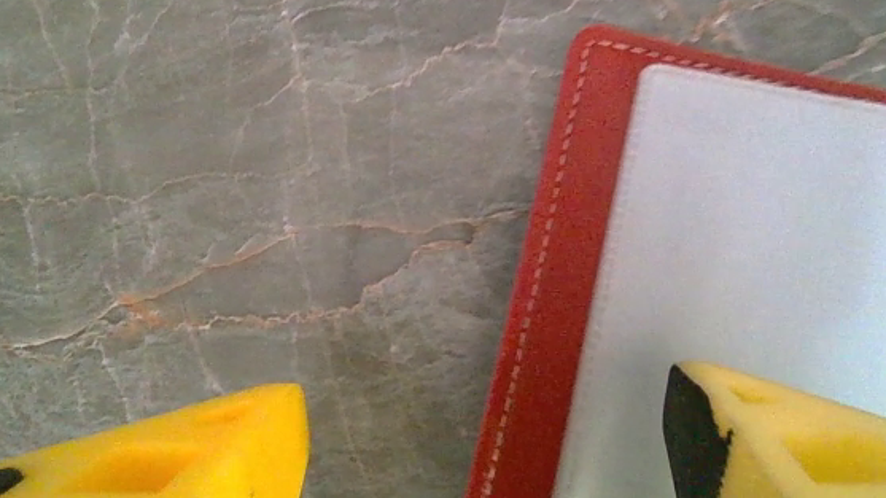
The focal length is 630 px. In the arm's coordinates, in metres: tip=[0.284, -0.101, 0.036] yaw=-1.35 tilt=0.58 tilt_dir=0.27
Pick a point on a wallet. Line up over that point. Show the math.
Wallet: at (802, 245)
Spot straight below the gripper: (489, 367)
Error right in the image ≈ 0.055 m
Error up in the image ≈ 0.022 m
Image right, in the arm's axes = (cos(yaw), sin(yaw)) = (cos(-1.35), sin(-1.35)) = (0.219, -0.976)
Image up, in the arm's axes = (-sin(yaw), cos(yaw)) = (0.976, 0.219)
Move = error right × image right + error up × image up = 0.055 × (0.219, -0.976) + 0.022 × (0.976, 0.219) = (0.034, -0.049) m
Target = tip + move = (0.284, -0.101) + (0.034, -0.049) = (0.318, -0.150) m
Distance to move = √(0.034² + (-0.049)²) = 0.060 m
Lined up before the move (within 0.02 m)? 0.060 ≥ 0.02, so no
